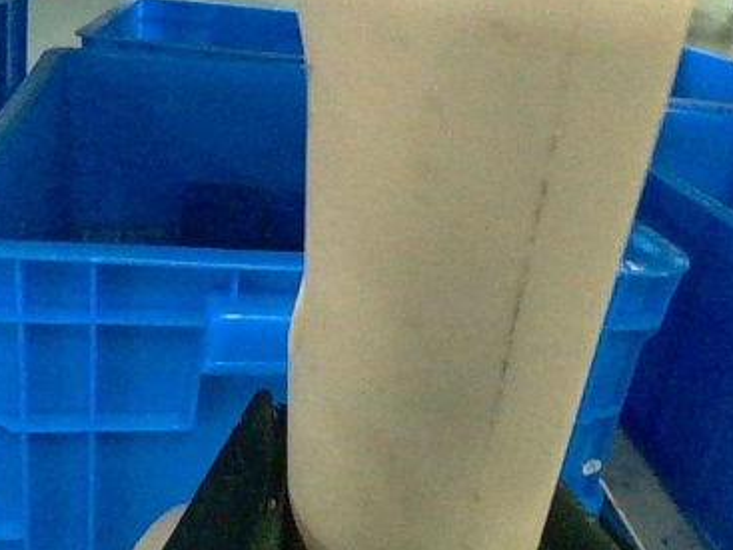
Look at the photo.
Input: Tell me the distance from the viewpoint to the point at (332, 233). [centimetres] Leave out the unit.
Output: 6.3
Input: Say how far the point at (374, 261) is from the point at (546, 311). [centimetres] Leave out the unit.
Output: 1.3
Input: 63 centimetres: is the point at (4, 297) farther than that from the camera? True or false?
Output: false
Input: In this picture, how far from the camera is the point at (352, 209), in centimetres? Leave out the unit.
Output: 6.1
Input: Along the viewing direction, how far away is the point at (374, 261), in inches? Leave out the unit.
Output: 2.4
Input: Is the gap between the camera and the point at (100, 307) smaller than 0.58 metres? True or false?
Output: true
